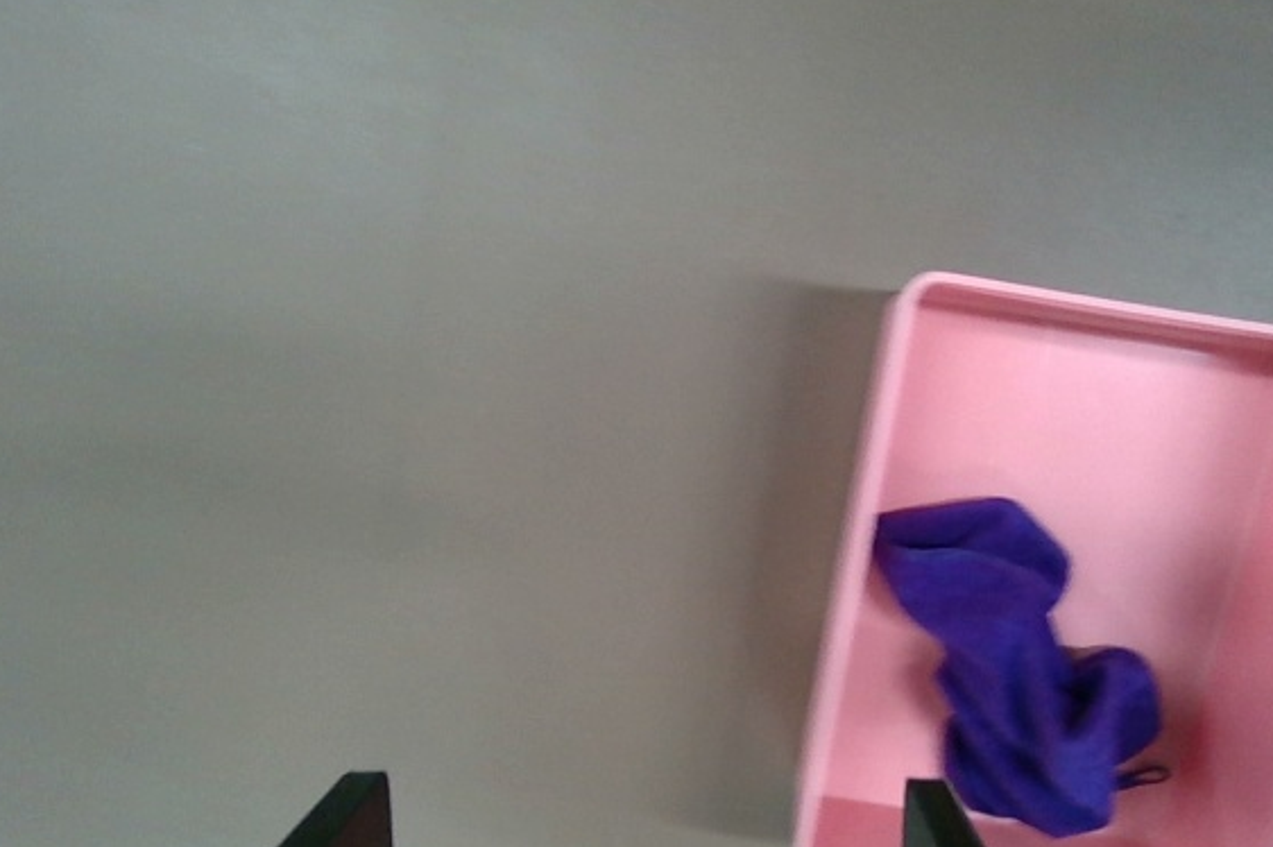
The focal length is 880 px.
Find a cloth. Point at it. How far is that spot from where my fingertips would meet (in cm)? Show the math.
Where the fingertips would meet: pixel (656, 798), depth ≈ 16.4 cm
Cloth: pixel (1015, 671), depth ≈ 44.7 cm
Forward = object depth - fingertip depth = 44.7 - 16.4 = 28.3 cm
Right of the fingertips ≈ 16.5 cm
Down from the fingertips ≈ 3.9 cm
Distance = sqrt(forward^2 + right^2 + down^2) = sqrt(28.3^2 + 16.5^2 + 3.9^2) = 33.0 cm
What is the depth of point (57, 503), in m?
0.508
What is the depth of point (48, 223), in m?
0.471
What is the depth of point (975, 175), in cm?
44.9
